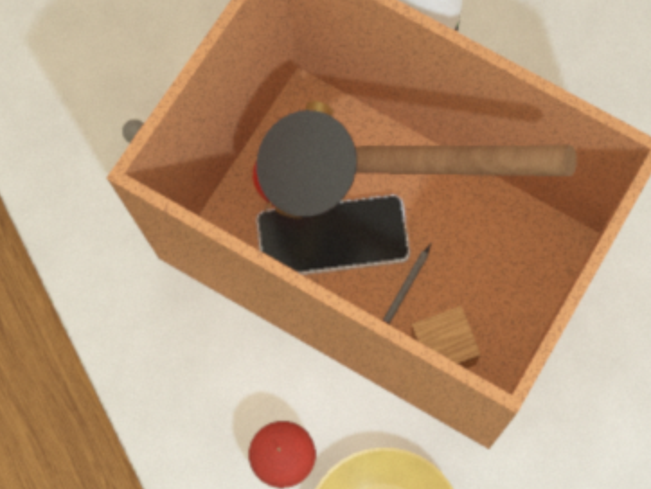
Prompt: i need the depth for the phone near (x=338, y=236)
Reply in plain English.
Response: The phone near (x=338, y=236) sits 110.1 cm from the camera.

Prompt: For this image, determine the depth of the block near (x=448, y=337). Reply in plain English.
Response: The camera sees the block near (x=448, y=337) at a depth of 102.2 cm.

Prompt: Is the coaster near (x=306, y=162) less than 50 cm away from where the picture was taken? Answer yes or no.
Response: no

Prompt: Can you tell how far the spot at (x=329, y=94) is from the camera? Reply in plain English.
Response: The range from the camera to the spot at (x=329, y=94) is 115.9 cm.

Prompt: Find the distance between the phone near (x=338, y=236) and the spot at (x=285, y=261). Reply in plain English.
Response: Measured point to point, the phone near (x=338, y=236) and the spot at (x=285, y=261) are 6.0 cm apart.

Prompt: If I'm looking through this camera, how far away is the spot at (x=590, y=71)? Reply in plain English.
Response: The depth of the spot at (x=590, y=71) is 115.8 cm.

